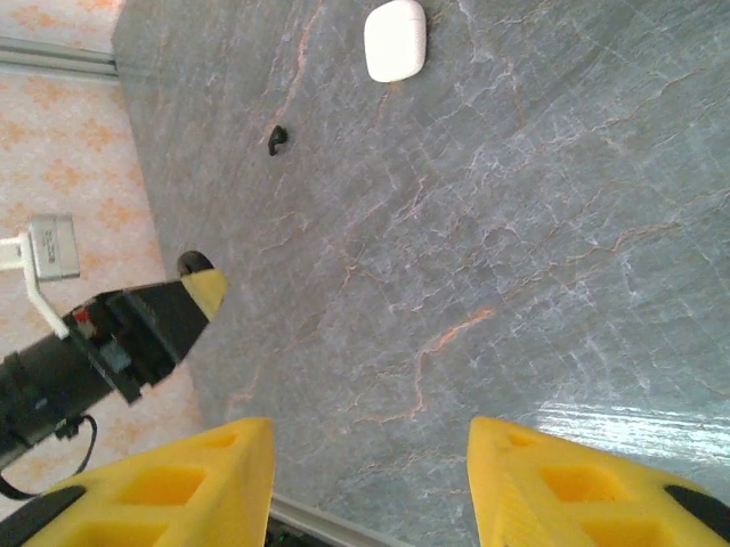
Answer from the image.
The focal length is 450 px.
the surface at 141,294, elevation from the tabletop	15.4 centimetres.
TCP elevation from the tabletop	18.1 centimetres.
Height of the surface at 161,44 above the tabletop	0.0 centimetres.
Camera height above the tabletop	23.8 centimetres.
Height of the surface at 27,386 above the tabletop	22.0 centimetres.
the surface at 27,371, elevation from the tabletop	21.8 centimetres.
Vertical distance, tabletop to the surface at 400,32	1.8 centimetres.
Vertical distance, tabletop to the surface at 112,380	18.0 centimetres.
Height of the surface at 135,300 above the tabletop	15.8 centimetres.
